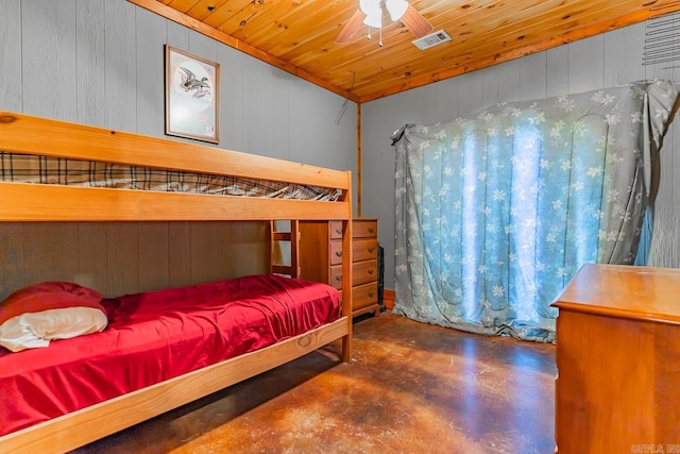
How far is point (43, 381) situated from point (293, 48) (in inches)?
107

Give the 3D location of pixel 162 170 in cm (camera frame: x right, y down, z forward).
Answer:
(-72, -23, 132)

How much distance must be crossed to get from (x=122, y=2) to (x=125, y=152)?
61.5 inches

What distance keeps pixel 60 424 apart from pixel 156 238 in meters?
1.33

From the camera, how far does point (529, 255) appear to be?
2.66m

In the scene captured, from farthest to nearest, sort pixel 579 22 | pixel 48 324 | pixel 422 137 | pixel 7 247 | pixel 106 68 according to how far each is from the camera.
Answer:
pixel 422 137 → pixel 579 22 → pixel 106 68 → pixel 7 247 → pixel 48 324

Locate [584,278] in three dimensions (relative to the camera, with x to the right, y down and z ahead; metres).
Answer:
(0.95, 0.20, 1.26)

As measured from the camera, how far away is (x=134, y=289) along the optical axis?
6.90ft

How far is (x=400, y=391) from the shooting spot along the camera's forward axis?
1852mm

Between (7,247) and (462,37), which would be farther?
(462,37)

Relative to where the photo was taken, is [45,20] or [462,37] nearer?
[45,20]

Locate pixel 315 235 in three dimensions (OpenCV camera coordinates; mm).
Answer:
(-218, 74, 2830)

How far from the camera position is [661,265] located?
221 centimetres

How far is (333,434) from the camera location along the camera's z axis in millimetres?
1476

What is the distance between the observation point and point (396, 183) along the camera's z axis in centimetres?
340

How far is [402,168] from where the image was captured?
11.0ft

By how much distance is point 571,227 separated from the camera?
97.3 inches

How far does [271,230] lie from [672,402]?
2473mm

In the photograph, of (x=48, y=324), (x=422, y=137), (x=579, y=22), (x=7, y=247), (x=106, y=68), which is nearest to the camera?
(x=48, y=324)

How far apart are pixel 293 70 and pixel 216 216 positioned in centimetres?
218

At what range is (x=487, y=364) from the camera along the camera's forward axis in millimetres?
2211

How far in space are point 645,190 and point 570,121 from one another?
0.69 m
